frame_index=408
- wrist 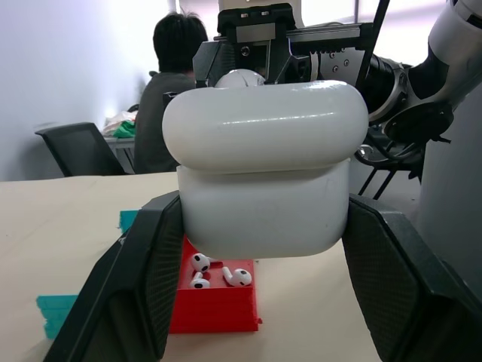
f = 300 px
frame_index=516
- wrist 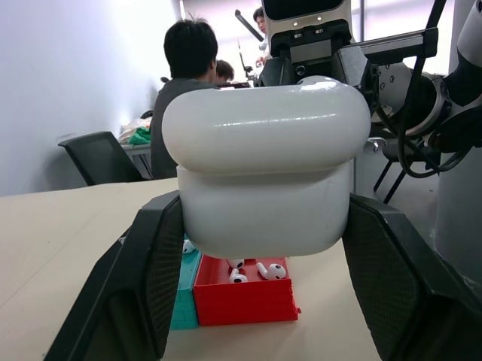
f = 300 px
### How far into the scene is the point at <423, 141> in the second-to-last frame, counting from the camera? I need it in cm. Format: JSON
{"result_cm": 29.3}

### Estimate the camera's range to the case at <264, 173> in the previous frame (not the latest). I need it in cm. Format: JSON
{"result_cm": 8.2}

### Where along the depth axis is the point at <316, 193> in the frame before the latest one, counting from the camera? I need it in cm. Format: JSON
{"result_cm": 8.1}

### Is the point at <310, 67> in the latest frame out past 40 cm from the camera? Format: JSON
{"result": false}

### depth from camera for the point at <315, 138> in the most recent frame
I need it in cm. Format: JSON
{"result_cm": 7.4}

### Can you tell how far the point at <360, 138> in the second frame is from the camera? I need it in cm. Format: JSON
{"result_cm": 7.6}

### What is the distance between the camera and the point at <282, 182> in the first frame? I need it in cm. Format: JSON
{"result_cm": 8.1}

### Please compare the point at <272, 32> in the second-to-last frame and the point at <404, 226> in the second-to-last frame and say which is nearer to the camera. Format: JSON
{"result": "point at <404, 226> in the second-to-last frame"}

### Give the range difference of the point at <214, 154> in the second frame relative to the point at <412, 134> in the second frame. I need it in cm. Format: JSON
{"result_cm": -21.4}

